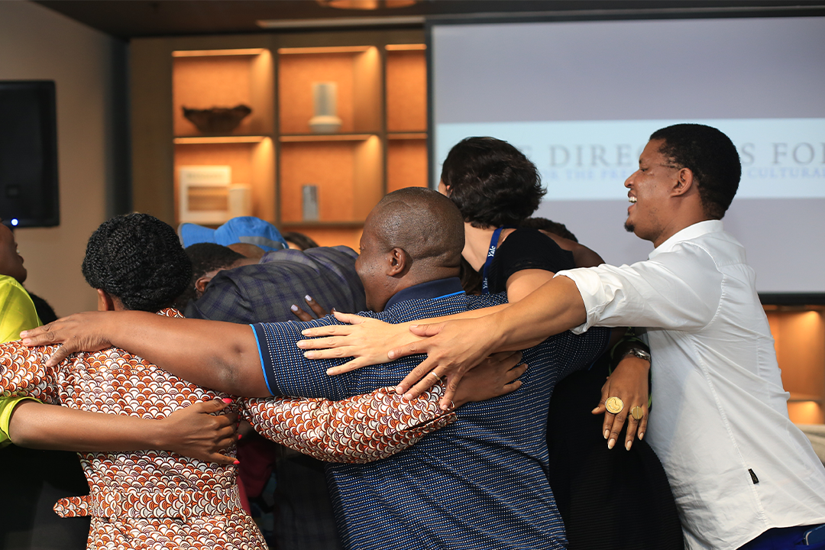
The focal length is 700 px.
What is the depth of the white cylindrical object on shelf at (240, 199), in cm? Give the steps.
Opposite edges: (240, 183), (240, 216)
Real span ≈ 24.8 cm
Span in pixels = 216 - 183 = 33 px
Depth = focal length * real span / span in pixels = 700 * 24.8 / 33 = 526.1 cm
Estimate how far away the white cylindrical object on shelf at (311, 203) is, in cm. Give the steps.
Opposite edges: (309, 184), (310, 221)
Real span ≈ 28.4 cm
Span in pixels = sqrt((310 - 309)^2 + (221 - 184)^2) = 37 px
Depth = focal length * real span / span in pixels = 700 * 28.4 / 37 = 537.3 cm
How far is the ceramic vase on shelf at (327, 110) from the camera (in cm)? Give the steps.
Opposite edges: (325, 81), (325, 132)
Real span ≈ 38.5 cm
Span in pixels = 132 - 81 = 51 px
Depth = focal length * real span / span in pixels = 700 * 38.5 / 51 = 528.4 cm
